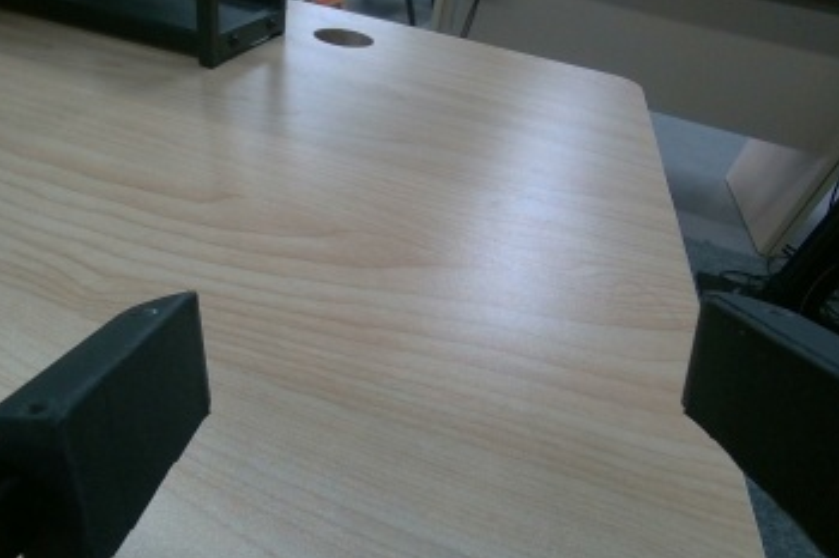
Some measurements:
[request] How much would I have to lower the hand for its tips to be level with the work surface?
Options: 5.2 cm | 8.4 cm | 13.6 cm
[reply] 5.2 cm
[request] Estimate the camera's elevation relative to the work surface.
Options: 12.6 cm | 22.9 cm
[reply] 12.6 cm
